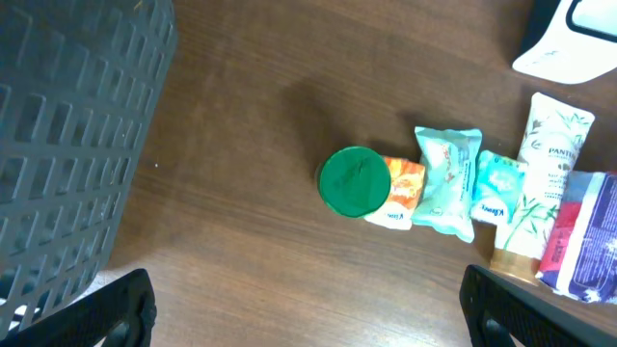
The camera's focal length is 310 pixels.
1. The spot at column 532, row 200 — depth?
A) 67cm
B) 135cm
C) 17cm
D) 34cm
D
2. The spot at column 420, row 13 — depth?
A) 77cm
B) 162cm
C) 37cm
C
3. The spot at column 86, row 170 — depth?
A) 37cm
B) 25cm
B
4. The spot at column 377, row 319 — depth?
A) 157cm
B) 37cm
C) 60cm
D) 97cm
B
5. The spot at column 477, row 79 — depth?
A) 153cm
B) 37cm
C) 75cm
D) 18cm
B
